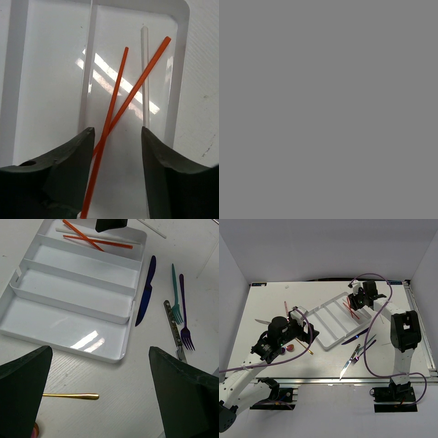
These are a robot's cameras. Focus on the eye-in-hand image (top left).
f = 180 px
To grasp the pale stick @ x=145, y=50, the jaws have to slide right.
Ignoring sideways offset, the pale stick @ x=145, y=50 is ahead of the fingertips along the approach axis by 11.0 centimeters.
